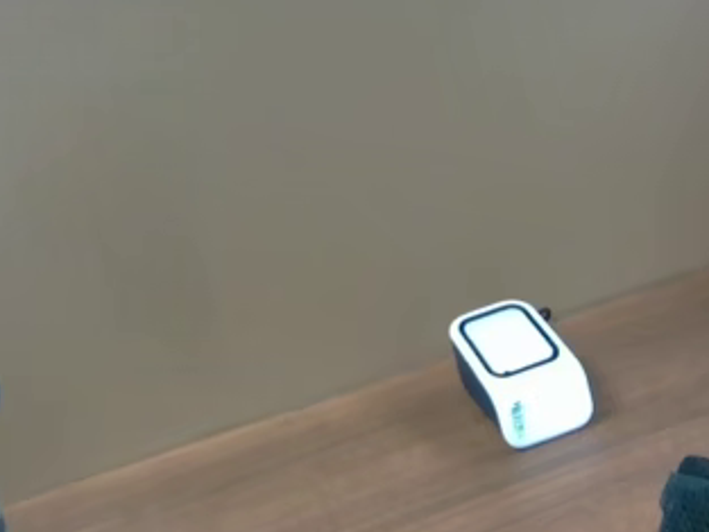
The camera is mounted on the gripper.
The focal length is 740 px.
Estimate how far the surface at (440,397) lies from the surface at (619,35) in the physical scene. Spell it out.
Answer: Forty-three centimetres.
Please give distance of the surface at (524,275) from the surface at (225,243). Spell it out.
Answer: Thirty-four centimetres.
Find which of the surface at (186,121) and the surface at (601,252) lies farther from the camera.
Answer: The surface at (601,252).
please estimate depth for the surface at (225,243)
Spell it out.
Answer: Seventy-six centimetres.
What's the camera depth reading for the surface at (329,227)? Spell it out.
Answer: Seventy-eight centimetres.
